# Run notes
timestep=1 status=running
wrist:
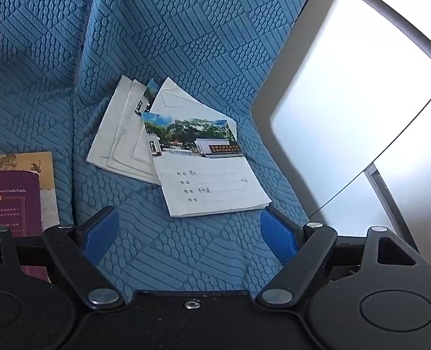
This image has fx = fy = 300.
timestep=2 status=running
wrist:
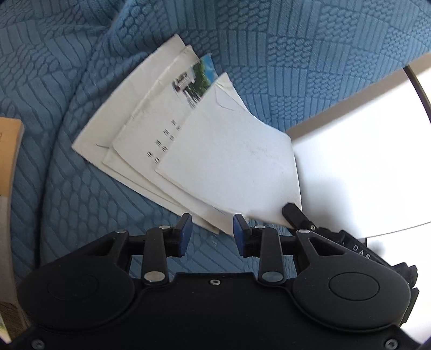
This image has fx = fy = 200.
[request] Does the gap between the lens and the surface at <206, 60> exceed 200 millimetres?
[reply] yes
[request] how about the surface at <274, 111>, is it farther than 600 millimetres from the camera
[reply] no
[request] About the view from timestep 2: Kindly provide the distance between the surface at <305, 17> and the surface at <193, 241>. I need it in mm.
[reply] They're about 285 millimetres apart.
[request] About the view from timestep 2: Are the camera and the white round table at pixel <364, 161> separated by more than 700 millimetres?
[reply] no
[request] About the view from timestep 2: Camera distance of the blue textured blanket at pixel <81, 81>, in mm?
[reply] The blue textured blanket at pixel <81, 81> sits about 154 millimetres away.
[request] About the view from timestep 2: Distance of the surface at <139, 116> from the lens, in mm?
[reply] Somewhere near 181 millimetres.
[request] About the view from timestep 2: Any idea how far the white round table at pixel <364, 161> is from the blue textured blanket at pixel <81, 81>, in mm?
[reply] I get 485 millimetres.
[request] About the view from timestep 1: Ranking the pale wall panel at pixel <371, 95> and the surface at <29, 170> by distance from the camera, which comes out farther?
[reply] The pale wall panel at pixel <371, 95> sits farther back.
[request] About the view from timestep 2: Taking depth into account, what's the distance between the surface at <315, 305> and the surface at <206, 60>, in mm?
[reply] Looks like 281 millimetres.
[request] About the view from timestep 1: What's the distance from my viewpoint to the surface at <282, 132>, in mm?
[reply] Around 679 millimetres.
